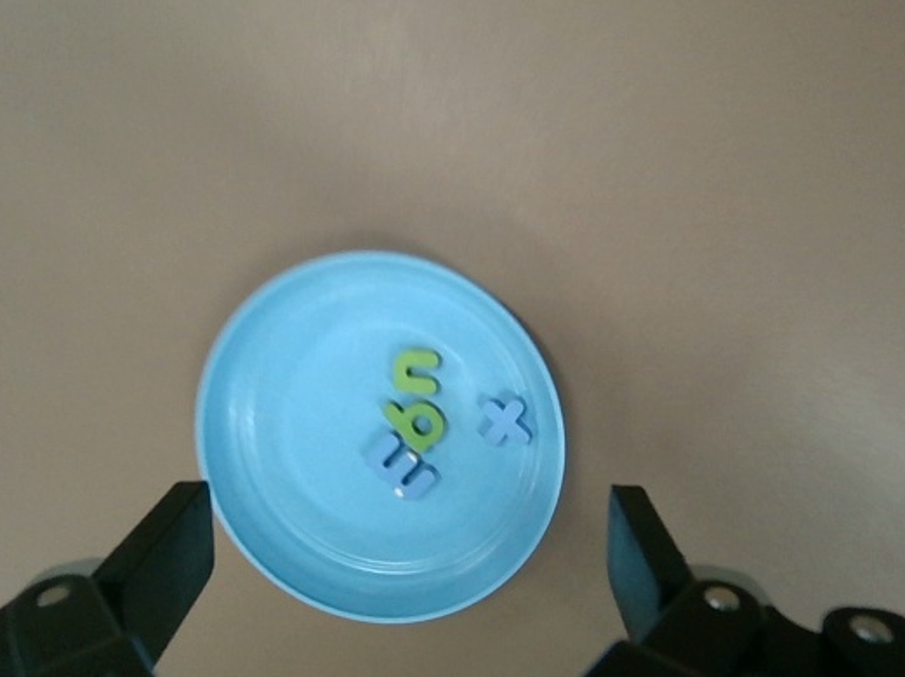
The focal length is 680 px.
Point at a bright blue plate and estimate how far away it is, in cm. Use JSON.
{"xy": [379, 530], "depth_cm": 37.6}
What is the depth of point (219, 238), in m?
0.39
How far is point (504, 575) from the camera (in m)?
0.35
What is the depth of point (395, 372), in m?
0.37
